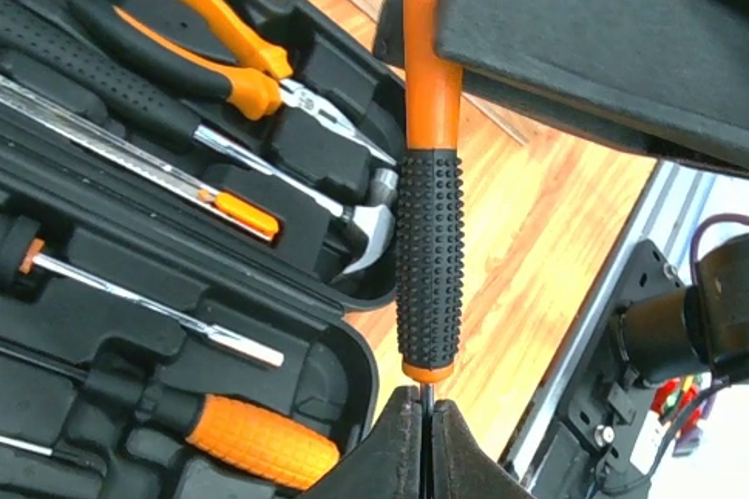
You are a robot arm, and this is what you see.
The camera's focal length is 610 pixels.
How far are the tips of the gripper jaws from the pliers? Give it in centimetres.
~20.7 centimetres
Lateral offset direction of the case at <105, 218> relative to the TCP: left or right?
left
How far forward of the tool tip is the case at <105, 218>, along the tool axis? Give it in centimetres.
~9.5 centimetres
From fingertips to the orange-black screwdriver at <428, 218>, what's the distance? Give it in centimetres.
~5.6 centimetres
